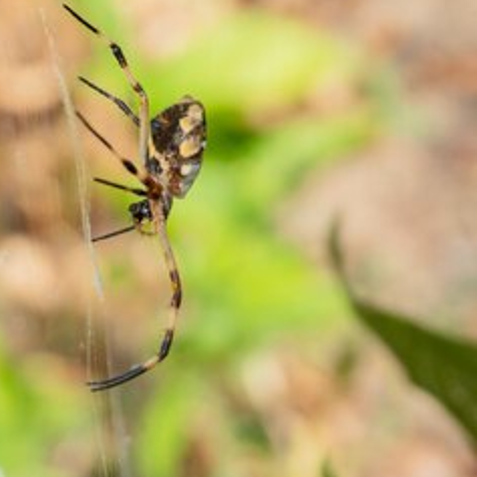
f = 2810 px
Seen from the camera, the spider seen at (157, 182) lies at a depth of 0.349 m.
